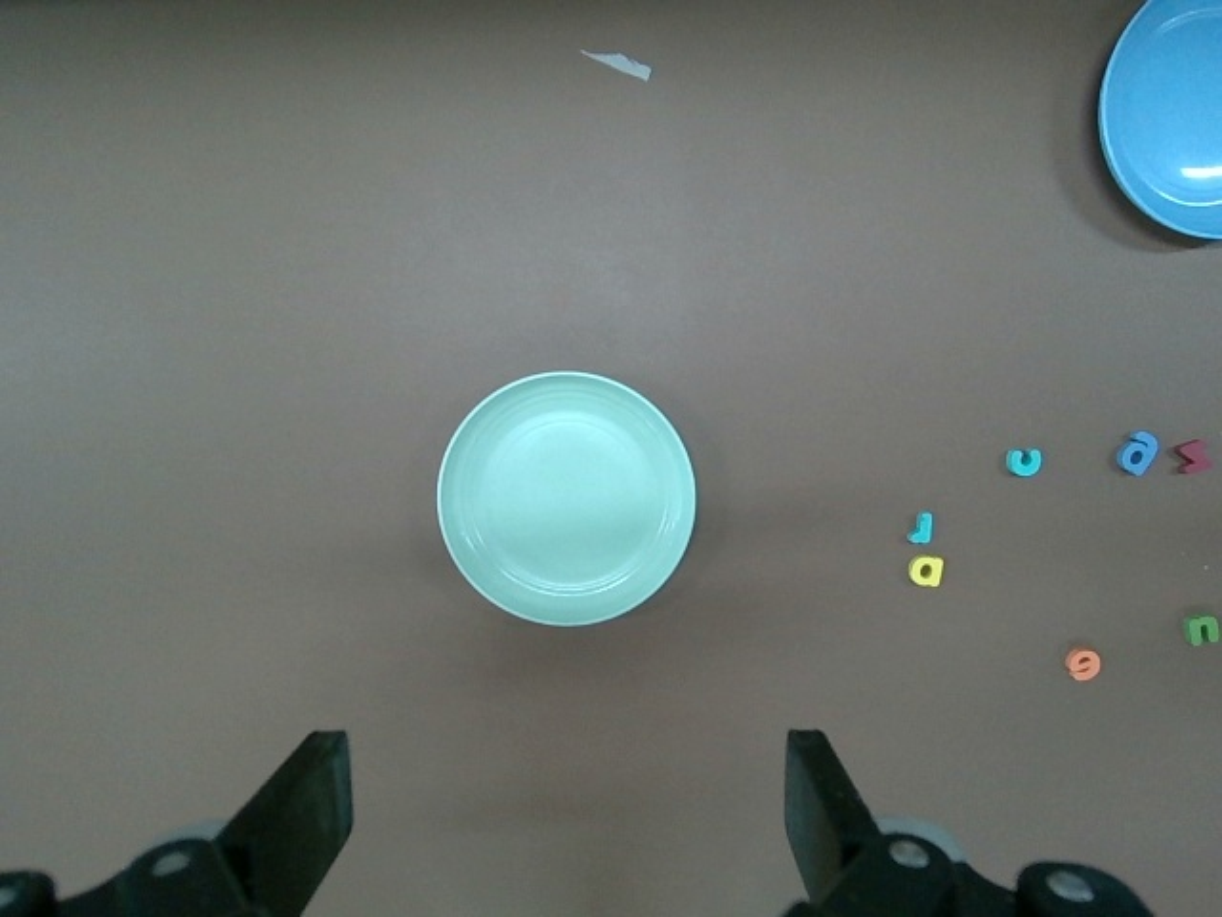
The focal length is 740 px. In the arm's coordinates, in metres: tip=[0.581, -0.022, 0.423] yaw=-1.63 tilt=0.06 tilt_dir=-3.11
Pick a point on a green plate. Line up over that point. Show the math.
Green plate: pixel (566, 486)
Spot straight below the gripper: (601, 467)
Gap right in the image ≈ -0.028 m
Gap up in the image ≈ -0.015 m
Image right, in the arm's axes = (cos(yaw), sin(yaw)) = (cos(-1.63), sin(-1.63)) = (-0.059, -0.998)
Image up, in the arm's axes = (-sin(yaw), cos(yaw)) = (0.998, -0.059)
Move = gap right · image right + gap up · image up = -0.028 · (-0.059, -0.998) + (-0.015) · (0.998, -0.059) = (-0.013, 0.029) m
Target = tip + move = (0.581, -0.022) + (-0.013, 0.029) = (0.568, 0.007) m
Length of the move = √((-0.013)² + 0.029²) = 0.032 m
Already lined up (within 0.02 m)? 0.032 ≥ 0.02, so no
